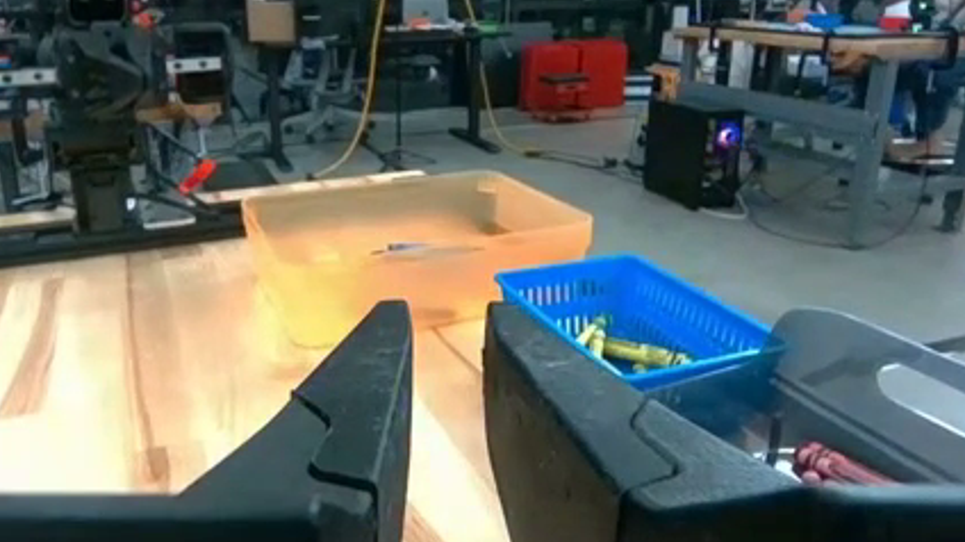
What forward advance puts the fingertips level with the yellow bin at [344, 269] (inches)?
Around 14.7 in forward.

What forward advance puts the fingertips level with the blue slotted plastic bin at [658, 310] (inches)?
Around 13.8 in forward.

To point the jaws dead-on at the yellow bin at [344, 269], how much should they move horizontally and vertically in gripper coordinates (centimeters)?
To center the yellow bin at [344, 269] on the tool axis, the gripper moves 4.3 cm to the left and 15.8 cm down.

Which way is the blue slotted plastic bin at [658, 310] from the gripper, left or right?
Should be right.

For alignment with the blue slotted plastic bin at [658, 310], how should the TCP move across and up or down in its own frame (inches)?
It's 6.7 in to the right and 7.0 in down.

